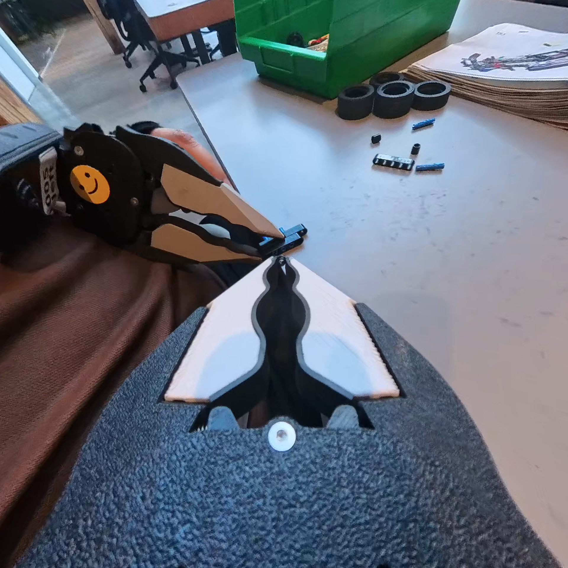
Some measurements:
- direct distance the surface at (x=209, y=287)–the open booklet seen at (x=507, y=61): 43.7 cm.
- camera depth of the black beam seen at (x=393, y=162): 23.8 cm.
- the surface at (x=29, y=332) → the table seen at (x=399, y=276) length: 22.5 cm.
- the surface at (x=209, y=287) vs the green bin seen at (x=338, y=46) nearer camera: The surface at (x=209, y=287).
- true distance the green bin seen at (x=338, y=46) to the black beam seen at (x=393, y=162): 17.3 cm.
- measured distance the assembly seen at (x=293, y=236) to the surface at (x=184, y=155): 10.0 cm.
